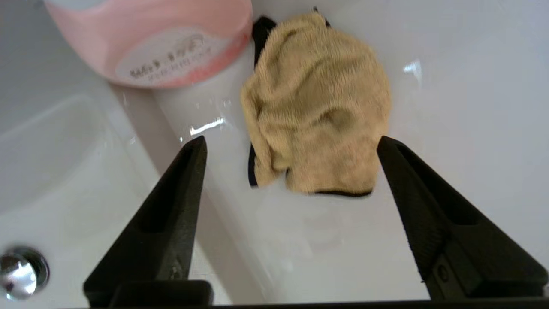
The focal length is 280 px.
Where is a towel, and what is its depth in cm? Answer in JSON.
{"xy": [307, 129], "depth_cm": 21.1}
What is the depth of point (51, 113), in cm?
21.6
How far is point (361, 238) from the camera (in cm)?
27.2
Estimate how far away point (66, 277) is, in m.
0.370
